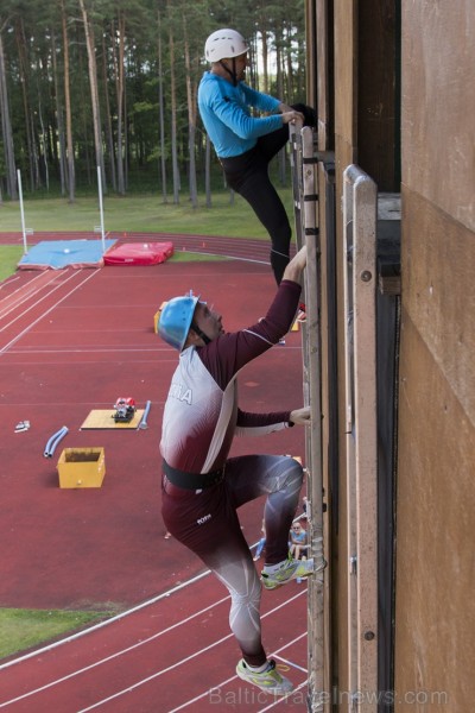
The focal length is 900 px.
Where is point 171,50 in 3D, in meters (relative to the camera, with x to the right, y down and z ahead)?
(-3.77, -17.50, 51.44)

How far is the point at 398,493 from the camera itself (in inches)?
86.9

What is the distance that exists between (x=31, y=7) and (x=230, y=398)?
216 ft

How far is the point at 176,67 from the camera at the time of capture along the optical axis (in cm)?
5609

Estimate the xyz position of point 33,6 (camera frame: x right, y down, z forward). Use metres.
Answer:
(-14.37, -24.67, 63.41)

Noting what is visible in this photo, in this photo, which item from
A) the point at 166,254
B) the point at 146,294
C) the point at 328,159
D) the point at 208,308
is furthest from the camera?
the point at 166,254

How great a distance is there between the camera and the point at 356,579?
236 centimetres

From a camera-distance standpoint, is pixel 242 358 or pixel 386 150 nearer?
pixel 386 150

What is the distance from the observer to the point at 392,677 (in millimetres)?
2619

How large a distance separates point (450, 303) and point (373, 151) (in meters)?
1.79

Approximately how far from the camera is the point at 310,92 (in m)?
8.12

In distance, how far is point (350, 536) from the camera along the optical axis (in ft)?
8.07

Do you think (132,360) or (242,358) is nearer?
(242,358)

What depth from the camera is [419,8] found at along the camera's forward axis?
64.9 inches

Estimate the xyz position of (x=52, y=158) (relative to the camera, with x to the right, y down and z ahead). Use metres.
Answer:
(-15.87, -16.99, 77.25)

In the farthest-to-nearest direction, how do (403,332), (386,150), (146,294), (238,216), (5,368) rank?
(238,216), (146,294), (5,368), (386,150), (403,332)

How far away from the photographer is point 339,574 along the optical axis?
15.4 ft

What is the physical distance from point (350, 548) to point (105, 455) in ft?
53.1

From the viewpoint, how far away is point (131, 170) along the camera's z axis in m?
75.8

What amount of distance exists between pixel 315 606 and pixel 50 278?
1282 inches

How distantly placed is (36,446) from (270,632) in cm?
855

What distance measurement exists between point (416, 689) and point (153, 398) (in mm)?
19954

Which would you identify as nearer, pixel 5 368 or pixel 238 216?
pixel 5 368
